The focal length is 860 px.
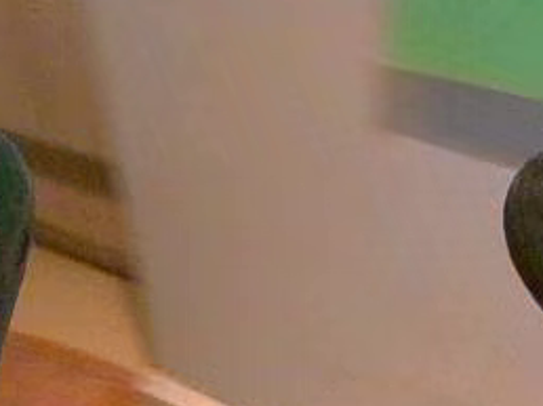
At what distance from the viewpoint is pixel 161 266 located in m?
0.83

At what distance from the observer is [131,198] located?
799 mm

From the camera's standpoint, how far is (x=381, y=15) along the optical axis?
53.7 centimetres

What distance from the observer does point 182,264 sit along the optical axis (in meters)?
0.81

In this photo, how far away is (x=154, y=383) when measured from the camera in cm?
92.5

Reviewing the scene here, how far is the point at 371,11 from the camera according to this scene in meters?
0.54

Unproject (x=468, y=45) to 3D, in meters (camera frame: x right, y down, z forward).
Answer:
(0.117, -0.095, 0.508)

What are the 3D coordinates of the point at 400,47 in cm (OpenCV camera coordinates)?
(8.0, -9.8, 53.3)

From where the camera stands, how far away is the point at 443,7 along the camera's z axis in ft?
1.65

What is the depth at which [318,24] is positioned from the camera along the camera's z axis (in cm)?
56.7

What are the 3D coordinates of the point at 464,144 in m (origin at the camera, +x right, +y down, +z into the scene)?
(0.124, -0.039, 0.560)

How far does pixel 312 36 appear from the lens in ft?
1.89
